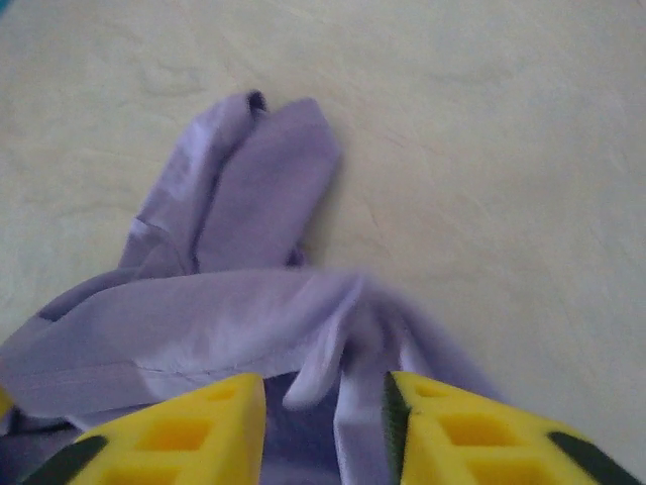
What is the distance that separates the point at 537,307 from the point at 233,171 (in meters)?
0.195

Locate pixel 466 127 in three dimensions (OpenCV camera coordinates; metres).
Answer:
(0.094, -0.073, 0.249)

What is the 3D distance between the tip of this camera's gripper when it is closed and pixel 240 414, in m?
0.024

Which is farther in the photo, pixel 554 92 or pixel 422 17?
pixel 422 17

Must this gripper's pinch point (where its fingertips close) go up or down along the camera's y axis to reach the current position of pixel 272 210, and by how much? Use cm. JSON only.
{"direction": "up", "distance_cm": 5.6}

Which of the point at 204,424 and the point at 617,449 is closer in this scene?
the point at 204,424

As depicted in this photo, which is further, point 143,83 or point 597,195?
point 143,83

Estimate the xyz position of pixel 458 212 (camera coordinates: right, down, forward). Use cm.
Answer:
(8.4, -1.9, 23.8)

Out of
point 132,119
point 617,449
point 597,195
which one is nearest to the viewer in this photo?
point 617,449

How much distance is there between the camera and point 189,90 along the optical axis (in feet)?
1.090

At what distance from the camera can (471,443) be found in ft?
0.240

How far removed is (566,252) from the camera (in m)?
0.214

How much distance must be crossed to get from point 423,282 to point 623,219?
0.359 feet

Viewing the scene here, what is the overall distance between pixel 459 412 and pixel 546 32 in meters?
0.267

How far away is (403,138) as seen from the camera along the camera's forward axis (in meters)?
0.260

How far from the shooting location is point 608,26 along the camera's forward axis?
0.236 metres

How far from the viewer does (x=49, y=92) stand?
0.392 meters

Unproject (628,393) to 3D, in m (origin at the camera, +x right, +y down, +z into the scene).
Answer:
(0.151, 0.073, 0.191)

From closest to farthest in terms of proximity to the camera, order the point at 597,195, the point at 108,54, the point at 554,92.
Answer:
the point at 597,195 < the point at 554,92 < the point at 108,54

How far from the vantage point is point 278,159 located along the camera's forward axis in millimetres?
254

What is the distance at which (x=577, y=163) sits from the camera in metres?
0.223

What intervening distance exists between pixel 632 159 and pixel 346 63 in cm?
18.9

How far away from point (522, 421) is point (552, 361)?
6.52 inches

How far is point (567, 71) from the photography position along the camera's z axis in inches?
9.34

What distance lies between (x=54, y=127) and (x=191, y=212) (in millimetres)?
234

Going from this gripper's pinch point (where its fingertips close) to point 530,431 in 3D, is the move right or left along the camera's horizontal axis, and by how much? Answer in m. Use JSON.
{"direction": "right", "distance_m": 0.033}

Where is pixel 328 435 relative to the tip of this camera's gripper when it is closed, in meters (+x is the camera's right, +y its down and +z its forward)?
(0.004, 0.064, 0.111)
